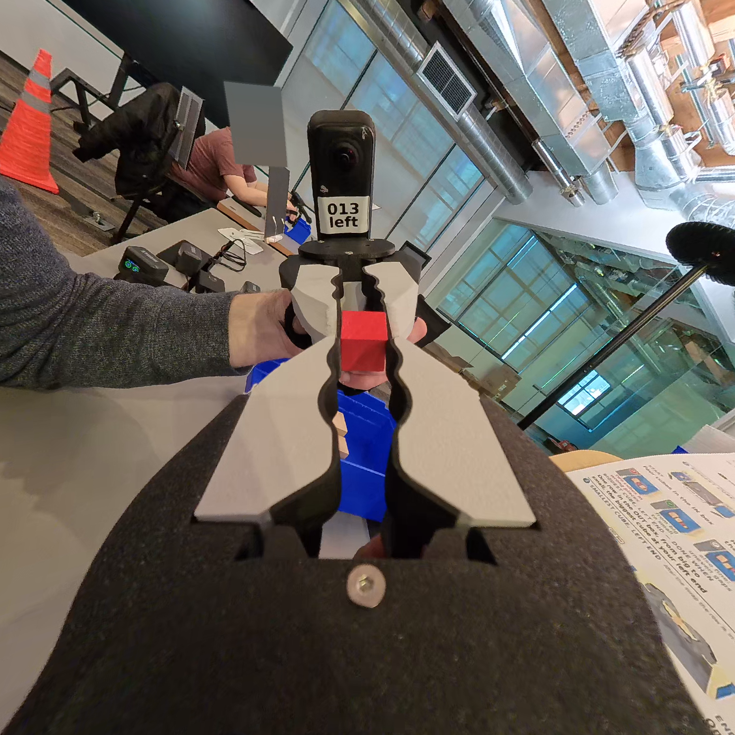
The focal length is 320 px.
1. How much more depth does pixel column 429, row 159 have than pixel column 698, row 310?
How much farther pixel column 429, row 159 is than pixel column 698, row 310 from the camera: 148 cm.
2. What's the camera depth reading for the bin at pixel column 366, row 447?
The distance from the camera to the bin at pixel column 366, row 447 is 67 cm.
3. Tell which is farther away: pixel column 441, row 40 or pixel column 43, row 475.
Between pixel column 441, row 40 and pixel column 43, row 475, the more distant from the lens is pixel column 441, row 40.
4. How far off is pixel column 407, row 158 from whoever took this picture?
The camera is separated from pixel column 407, row 158 by 469 cm.
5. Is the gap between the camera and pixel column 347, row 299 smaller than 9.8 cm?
no
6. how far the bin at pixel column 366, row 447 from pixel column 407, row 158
Straight-line distance, the bin at pixel column 366, row 447 to pixel column 407, row 158: 520 cm.
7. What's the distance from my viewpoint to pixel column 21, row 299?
Pixel column 21, row 299 sits 27 cm from the camera.
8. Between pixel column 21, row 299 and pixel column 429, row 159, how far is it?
The 3D distance between pixel column 429, row 159 and pixel column 21, row 299 comes to 556 cm.
